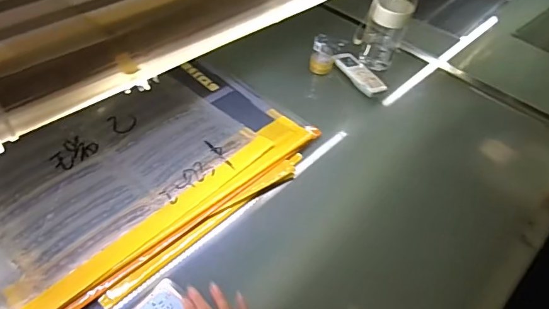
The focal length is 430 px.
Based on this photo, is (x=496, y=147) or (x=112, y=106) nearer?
(x=112, y=106)

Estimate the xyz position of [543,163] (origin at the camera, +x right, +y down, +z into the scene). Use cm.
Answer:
(52.0, 1.9, 89.9)

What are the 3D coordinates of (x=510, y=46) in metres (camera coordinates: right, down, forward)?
(0.629, -0.288, 1.243)

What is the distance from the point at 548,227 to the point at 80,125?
83.1cm

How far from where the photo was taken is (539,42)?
1227 millimetres

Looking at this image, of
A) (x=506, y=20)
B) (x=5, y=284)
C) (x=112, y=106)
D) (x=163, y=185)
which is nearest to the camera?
(x=5, y=284)

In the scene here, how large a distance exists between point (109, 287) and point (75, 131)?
1.010 ft

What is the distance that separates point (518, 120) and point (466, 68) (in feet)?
2.57

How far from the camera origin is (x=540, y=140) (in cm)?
95.2

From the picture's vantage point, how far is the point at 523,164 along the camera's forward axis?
0.90m

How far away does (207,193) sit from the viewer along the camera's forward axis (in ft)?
2.29

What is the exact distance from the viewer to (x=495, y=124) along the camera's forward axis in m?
0.99

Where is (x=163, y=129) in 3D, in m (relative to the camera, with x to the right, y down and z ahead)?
(-0.212, -0.047, 0.792)

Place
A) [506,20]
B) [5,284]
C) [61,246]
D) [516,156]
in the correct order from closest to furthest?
[5,284], [61,246], [516,156], [506,20]

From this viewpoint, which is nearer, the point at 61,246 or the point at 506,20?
the point at 61,246

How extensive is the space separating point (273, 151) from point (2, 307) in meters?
0.49

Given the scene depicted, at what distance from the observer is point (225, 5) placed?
589mm

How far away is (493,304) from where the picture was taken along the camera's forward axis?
65.1cm

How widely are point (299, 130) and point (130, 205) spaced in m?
0.35

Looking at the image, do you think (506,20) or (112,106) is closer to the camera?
(112,106)

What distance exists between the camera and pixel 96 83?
459mm

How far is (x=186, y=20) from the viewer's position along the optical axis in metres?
0.55

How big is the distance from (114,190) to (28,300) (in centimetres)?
20.6
